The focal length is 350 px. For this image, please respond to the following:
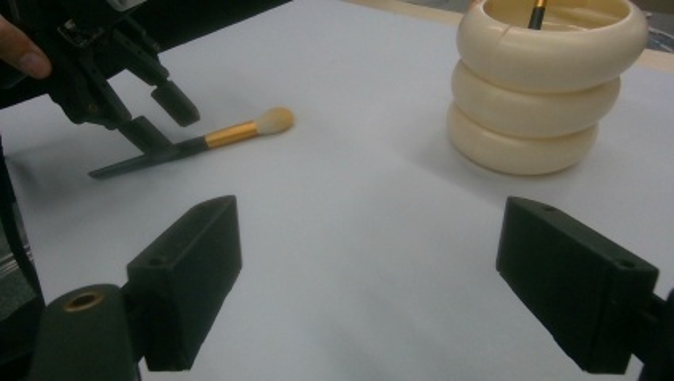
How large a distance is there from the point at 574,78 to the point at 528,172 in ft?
0.229

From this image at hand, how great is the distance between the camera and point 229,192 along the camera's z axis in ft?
0.888

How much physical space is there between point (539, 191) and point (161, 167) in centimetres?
30.3

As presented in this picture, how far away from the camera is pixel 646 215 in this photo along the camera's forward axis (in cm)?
21.5

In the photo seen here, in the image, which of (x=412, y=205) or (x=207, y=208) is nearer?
(x=207, y=208)

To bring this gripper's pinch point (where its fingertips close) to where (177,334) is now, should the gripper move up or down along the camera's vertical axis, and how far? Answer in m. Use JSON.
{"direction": "down", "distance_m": 0.021}

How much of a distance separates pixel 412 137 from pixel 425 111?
1.59 inches

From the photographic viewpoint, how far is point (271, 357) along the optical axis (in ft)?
0.587

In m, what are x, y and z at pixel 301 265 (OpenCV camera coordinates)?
(-0.022, 0.047, 0.217)

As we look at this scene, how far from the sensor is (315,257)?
22.0 centimetres

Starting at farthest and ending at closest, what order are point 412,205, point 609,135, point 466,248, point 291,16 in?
point 291,16 → point 609,135 → point 412,205 → point 466,248

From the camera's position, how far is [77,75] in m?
0.230

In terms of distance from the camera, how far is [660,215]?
0.214 meters

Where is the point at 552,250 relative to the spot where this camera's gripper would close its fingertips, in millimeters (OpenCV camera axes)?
(42, 8, -32)

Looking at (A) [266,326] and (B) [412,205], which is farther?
(B) [412,205]

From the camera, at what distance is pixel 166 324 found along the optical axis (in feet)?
0.215

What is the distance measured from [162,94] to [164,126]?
0.061 metres

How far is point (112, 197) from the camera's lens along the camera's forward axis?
0.281 m

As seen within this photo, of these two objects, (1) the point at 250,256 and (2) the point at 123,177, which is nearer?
(1) the point at 250,256

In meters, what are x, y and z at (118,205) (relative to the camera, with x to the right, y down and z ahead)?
(-0.174, 0.012, 0.274)

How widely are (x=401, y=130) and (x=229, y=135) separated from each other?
0.504 ft

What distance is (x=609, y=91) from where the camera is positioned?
0.203m

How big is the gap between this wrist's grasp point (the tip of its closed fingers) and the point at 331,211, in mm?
134

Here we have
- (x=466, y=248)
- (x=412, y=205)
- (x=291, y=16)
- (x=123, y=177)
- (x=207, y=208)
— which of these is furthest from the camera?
(x=291, y=16)

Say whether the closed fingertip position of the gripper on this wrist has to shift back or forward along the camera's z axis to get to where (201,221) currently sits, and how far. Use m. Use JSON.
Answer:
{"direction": "back", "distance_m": 0.031}

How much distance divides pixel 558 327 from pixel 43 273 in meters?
0.296

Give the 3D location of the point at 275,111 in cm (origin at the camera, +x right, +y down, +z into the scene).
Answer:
(-5.6, -7.3, 32.0)
